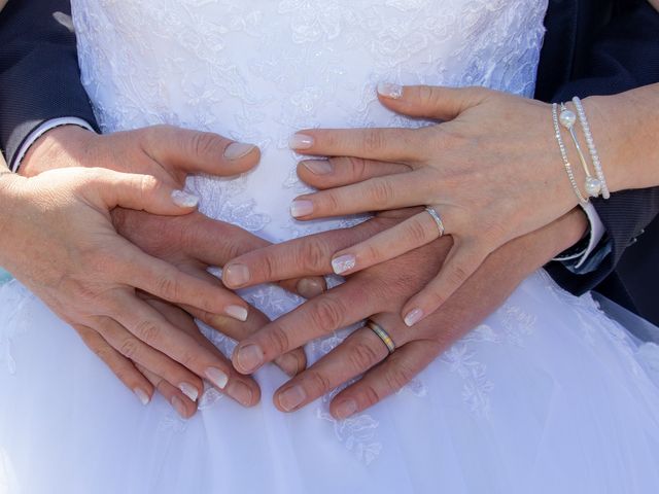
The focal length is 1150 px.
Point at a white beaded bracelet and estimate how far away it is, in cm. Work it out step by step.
Pixel: (565, 157)
Opposite edges: (552, 104), (582, 205)
Size in the image = √((582 - 552)² + (205 - 104)²) = 105 px
True size ≈ 6.3 cm
Distance from the camera = focal length × true size / size in the image = 1150 × 6.3 / 105 = 69.0 cm
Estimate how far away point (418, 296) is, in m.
0.661
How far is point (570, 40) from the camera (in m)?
0.809
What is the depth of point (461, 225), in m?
0.666
